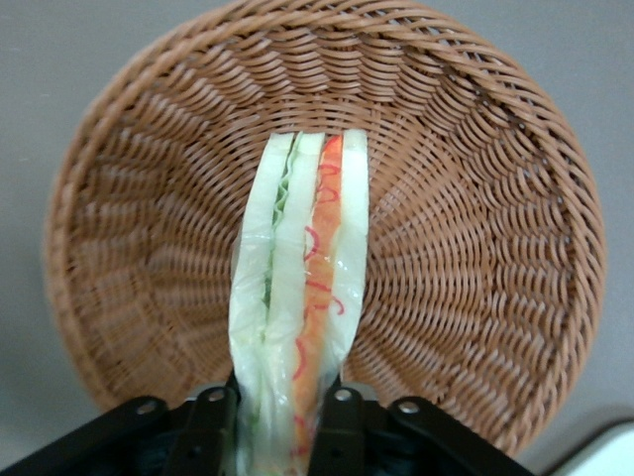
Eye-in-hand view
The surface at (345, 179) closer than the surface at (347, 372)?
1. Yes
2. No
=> 1
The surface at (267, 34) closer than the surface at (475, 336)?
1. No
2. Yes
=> 2
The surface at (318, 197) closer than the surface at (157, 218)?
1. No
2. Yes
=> 2
